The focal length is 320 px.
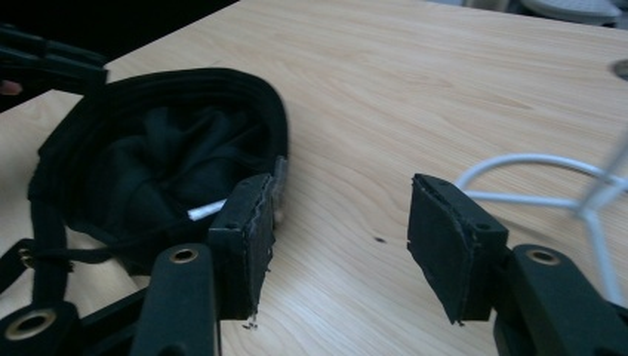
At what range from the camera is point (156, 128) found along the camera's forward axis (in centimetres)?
26.0

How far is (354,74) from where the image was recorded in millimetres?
347

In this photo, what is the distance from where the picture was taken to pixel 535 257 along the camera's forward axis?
0.07 m

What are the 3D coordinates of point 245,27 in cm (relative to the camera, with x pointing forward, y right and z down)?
(47.1, -10.0, -22.0)

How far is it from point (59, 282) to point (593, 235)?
32.6 cm

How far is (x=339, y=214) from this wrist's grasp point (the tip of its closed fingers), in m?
0.11

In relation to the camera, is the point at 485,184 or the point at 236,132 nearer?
the point at 485,184

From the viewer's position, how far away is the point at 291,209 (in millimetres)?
233

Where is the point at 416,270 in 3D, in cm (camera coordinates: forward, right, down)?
(19.0, 6.1, 5.5)

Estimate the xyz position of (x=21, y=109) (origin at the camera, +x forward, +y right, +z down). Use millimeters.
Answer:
(385, -352, -83)

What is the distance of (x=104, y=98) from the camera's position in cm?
27.0

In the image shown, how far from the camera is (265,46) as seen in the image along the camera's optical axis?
0.42 metres

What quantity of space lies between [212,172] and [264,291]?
86 millimetres

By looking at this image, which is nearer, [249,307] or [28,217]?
[249,307]

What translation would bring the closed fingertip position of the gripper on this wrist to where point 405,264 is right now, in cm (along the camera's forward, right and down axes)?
(8.1, 4.6, 4.6)

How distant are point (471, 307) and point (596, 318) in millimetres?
25

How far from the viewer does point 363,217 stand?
22.0 centimetres

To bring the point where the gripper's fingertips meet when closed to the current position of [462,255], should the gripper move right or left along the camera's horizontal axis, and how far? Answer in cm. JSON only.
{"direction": "right", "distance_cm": 2.5}

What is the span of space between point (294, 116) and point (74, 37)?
517mm

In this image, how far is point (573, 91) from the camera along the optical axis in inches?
11.24

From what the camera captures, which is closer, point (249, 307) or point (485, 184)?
point (249, 307)

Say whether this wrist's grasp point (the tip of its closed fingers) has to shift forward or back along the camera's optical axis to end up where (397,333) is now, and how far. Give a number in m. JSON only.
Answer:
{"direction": "forward", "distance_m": 0.056}

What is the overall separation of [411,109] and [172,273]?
10.76 inches

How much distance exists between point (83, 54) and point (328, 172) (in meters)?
0.22

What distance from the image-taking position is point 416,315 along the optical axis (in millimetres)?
173

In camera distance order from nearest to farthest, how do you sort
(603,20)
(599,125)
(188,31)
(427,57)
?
(599,125)
(427,57)
(188,31)
(603,20)

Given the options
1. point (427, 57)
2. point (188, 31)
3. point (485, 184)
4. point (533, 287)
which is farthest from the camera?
point (188, 31)
